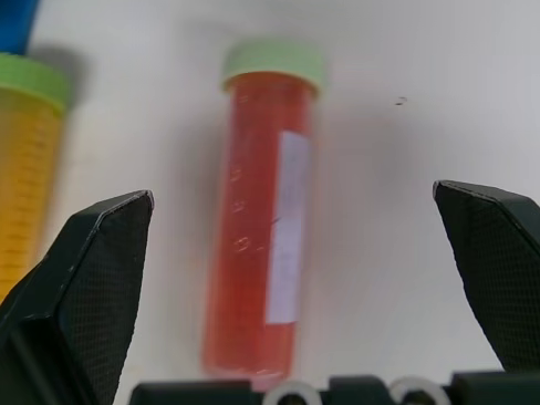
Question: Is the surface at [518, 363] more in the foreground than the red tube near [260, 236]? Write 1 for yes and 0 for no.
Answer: 1

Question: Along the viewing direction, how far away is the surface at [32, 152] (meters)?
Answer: Approximately 0.146 meters.

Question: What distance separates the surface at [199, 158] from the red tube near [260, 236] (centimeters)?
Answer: Somewhere around 4.2 centimeters.

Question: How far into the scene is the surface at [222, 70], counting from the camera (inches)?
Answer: Depth: 6.4 inches.

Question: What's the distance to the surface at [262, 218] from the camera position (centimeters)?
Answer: That's 13.3 centimeters.

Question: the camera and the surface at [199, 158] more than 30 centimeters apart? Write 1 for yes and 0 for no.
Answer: 0

